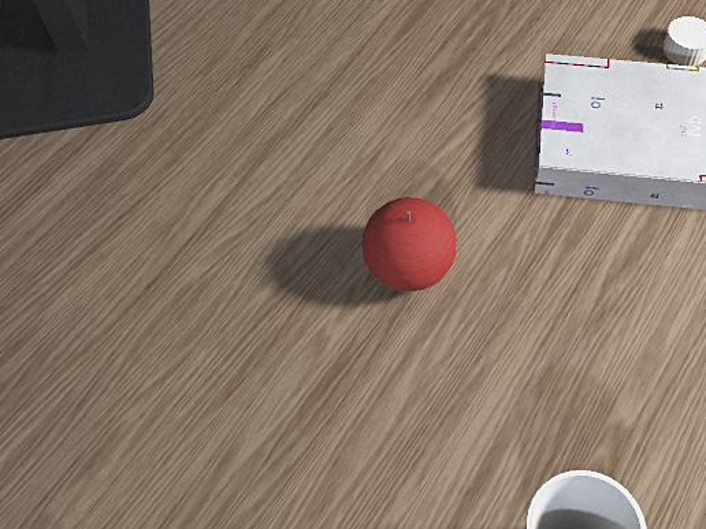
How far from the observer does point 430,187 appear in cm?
71.6

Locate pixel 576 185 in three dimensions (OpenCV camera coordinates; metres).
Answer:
(0.176, -0.062, 0.688)

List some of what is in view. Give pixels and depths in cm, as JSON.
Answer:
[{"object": "book", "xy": [651, 134], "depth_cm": 68.5}, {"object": "cap", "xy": [688, 41], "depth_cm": 75.0}]

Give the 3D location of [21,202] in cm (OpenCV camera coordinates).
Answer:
(-26.5, -5.0, 73.3)

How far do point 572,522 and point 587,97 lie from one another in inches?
13.25

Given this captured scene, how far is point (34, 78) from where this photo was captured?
789 mm

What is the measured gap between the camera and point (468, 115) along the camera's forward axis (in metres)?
0.75

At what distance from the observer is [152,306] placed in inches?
26.65

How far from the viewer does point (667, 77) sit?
0.71 m

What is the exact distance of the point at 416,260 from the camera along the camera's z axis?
0.62 metres

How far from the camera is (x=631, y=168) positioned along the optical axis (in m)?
0.67

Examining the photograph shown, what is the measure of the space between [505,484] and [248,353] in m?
0.20

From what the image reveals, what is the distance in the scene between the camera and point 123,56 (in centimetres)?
79.6
